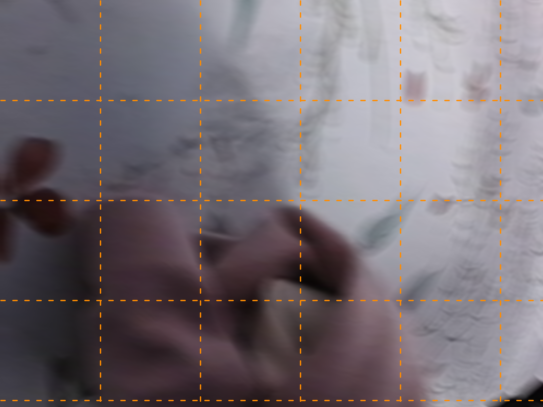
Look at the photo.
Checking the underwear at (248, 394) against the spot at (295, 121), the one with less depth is the underwear at (248, 394).
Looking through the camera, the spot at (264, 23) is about 0.08 metres away.
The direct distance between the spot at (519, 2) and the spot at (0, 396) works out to 0.17 metres.
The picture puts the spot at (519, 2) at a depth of 0.16 metres.
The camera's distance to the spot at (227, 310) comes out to 0.07 metres.
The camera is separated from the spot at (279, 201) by 0.09 metres.
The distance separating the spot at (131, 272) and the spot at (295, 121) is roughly 0.04 metres.
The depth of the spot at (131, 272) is 0.06 metres.
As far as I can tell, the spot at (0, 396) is 0.06 metres from the camera.
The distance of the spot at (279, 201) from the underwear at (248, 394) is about 0.04 metres.
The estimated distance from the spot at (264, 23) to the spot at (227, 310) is 0.04 metres.
